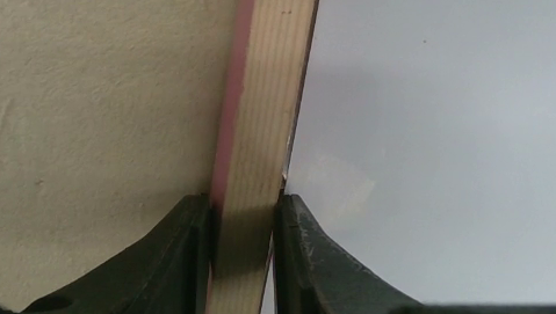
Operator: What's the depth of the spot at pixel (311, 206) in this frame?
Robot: About 16.4 centimetres.
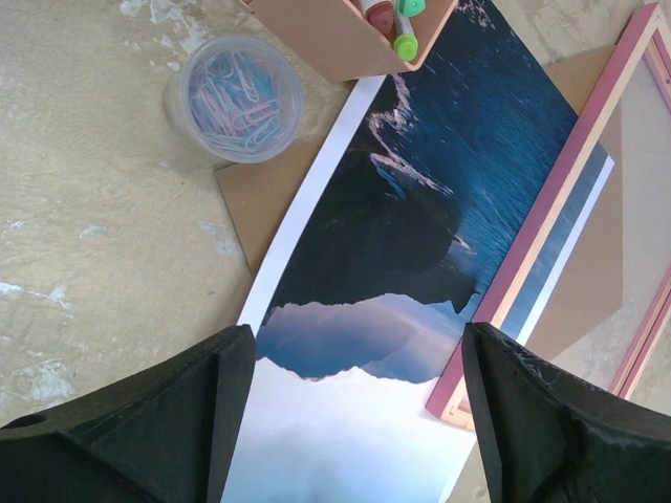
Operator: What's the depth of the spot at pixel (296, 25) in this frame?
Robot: About 24.4 centimetres.
